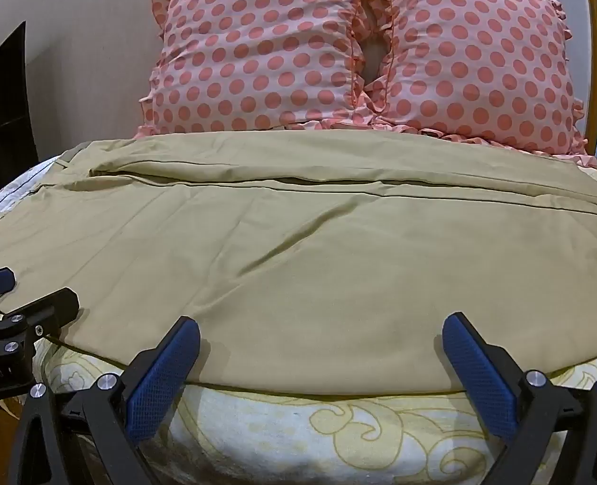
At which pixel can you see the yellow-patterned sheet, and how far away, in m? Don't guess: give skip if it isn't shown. (370,438), 0.076 metres
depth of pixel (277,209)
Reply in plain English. Maybe 0.210 metres.
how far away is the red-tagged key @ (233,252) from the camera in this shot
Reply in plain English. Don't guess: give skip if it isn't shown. skip
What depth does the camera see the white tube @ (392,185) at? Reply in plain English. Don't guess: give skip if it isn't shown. skip
